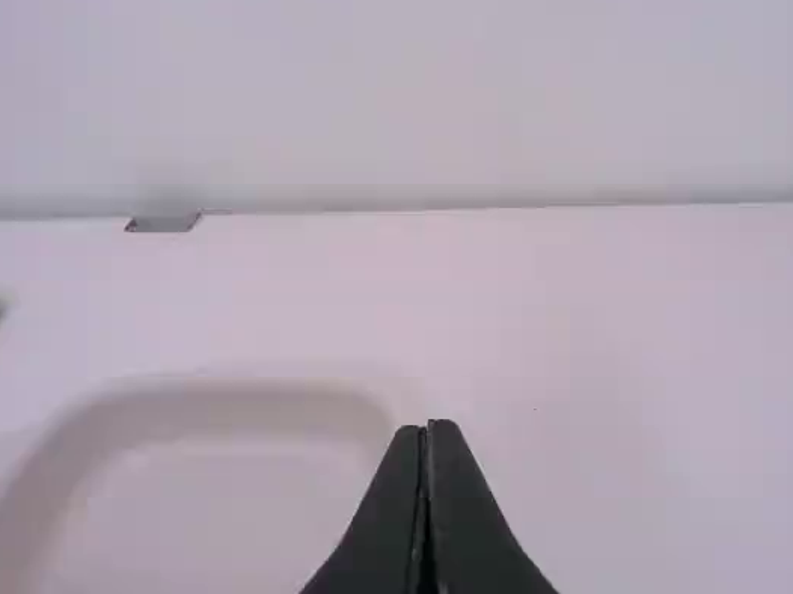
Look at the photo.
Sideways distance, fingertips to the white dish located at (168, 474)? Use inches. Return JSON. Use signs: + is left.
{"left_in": 5.6}
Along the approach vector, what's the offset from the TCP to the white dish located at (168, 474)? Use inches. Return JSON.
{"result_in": 6.3}
